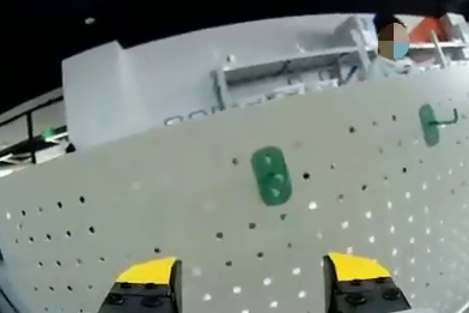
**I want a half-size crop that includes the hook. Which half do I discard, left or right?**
Left.

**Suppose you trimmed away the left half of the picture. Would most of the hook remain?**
Yes.

